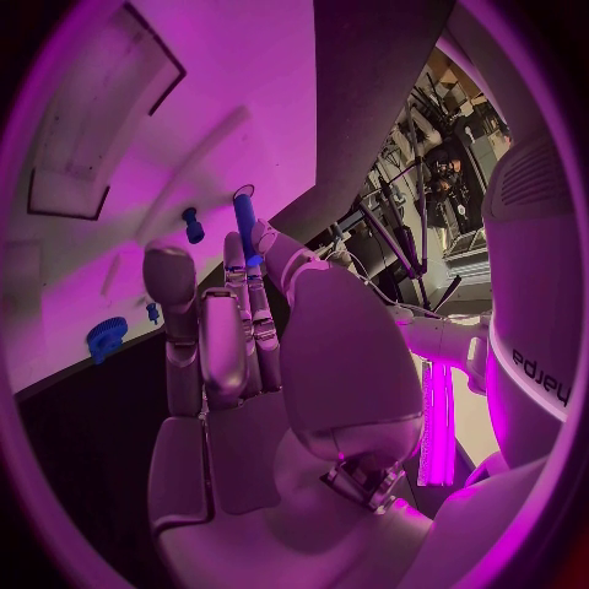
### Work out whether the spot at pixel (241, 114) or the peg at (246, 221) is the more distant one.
the peg at (246, 221)

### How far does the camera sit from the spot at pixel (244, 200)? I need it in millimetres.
129 mm

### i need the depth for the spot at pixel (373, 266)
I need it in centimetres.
134.2 cm

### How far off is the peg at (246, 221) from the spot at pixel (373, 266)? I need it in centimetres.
145.0 cm

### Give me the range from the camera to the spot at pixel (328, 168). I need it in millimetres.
205 mm

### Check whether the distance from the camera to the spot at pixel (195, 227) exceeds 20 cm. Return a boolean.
false

